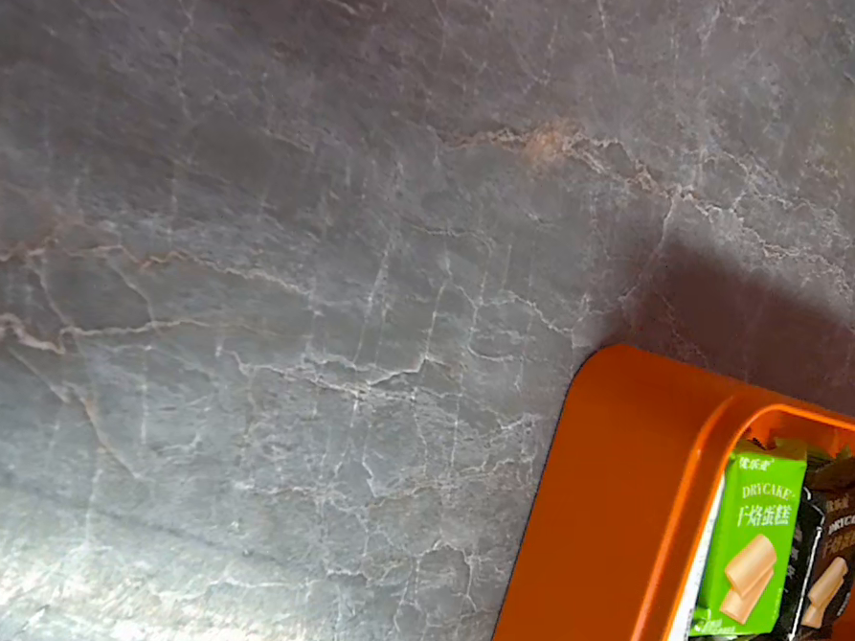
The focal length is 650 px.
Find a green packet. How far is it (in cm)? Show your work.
Position in the image: (751, 543)
Edge pixels: (730, 636), (774, 446)
Span in the image = sqrt((774 - 730)^2 + (636 - 446)^2) = 195 px
Physical span ≈ 7.0 cm
Depth = focal length * physical span / span in the image = 650 * 7.0 / 195 = 23.3 cm
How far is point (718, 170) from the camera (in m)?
0.239
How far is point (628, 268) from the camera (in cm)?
22.7
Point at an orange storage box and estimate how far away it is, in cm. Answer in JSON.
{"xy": [655, 423], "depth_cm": 19.7}
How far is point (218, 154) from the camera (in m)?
0.154
